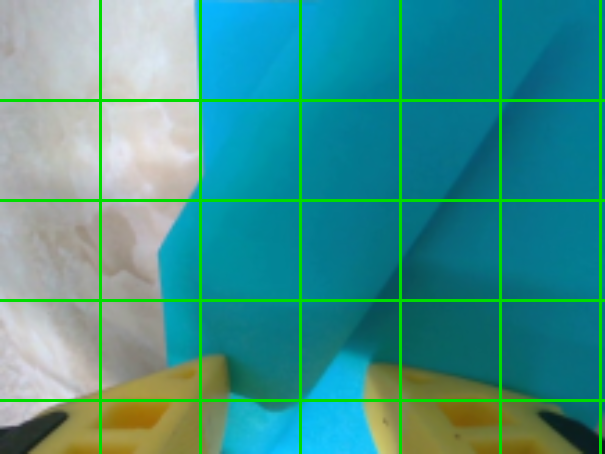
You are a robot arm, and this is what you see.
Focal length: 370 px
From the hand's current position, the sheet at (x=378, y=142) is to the right.
